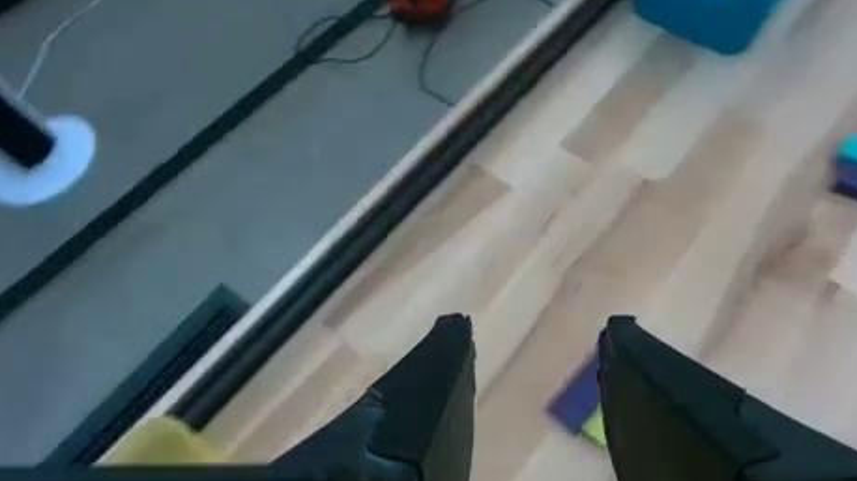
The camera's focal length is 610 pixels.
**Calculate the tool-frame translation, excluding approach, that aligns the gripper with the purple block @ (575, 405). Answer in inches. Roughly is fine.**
Right 2 in, down 7 in.

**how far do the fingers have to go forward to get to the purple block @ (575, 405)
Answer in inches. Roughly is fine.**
About 9 in.

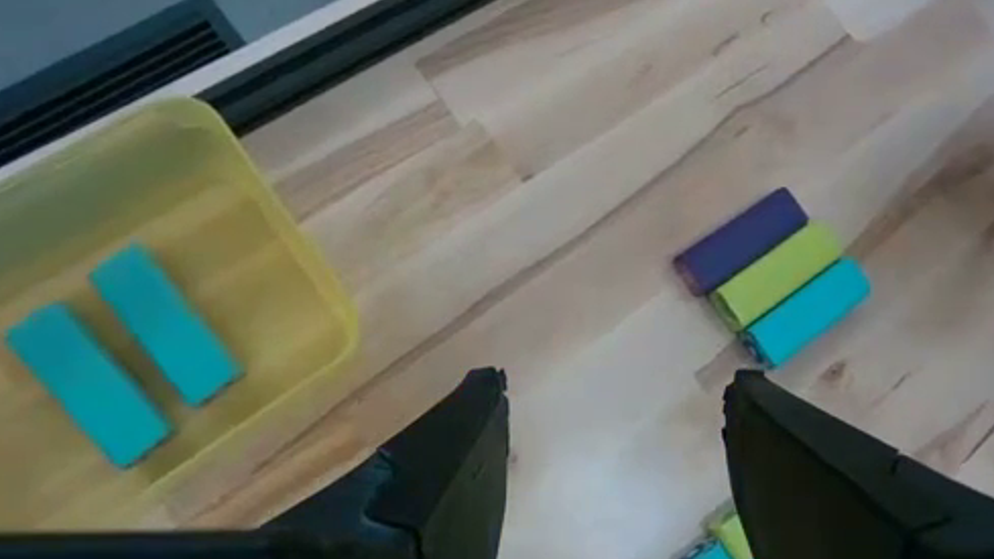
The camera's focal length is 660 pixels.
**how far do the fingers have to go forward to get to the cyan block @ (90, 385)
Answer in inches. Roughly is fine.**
About 6 in.

